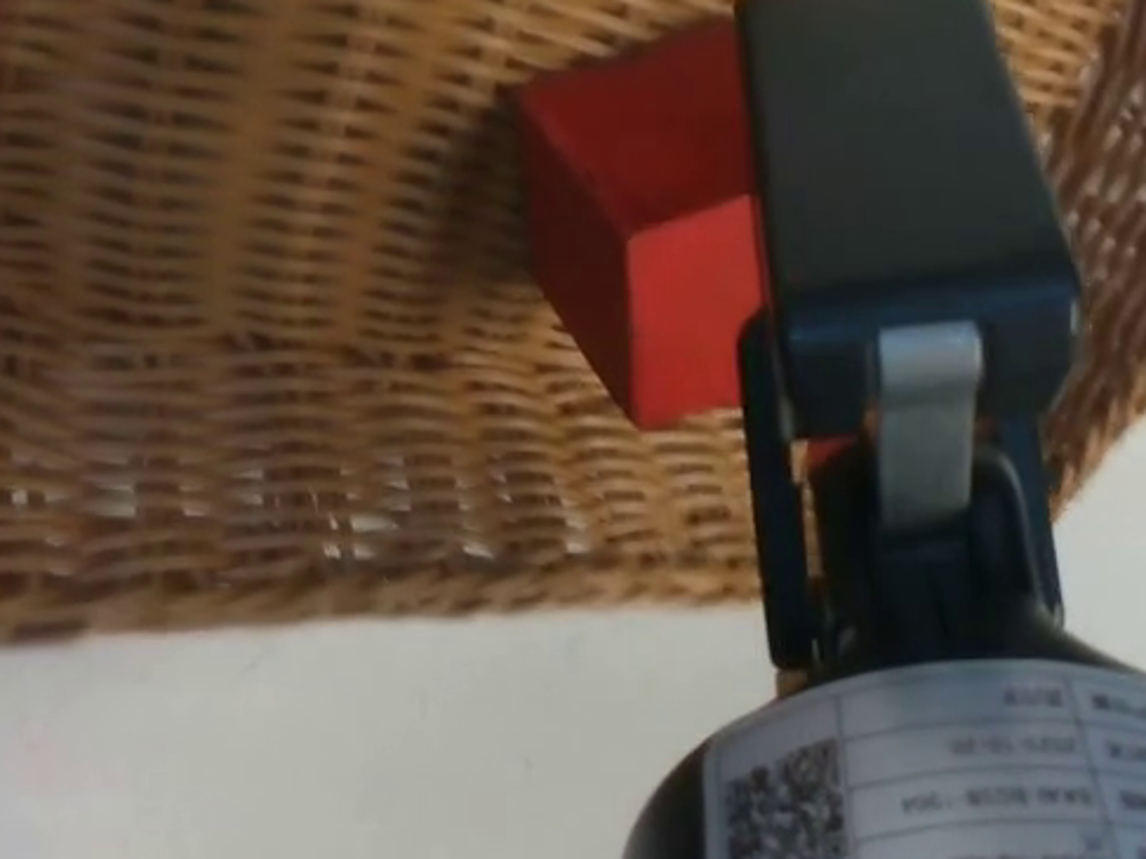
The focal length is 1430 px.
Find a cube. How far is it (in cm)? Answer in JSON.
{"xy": [622, 205], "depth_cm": 23.9}
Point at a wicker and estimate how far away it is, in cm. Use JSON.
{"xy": [210, 243], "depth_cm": 26.0}
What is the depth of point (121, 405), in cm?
26.8
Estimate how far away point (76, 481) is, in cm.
26.0
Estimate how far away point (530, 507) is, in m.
0.31
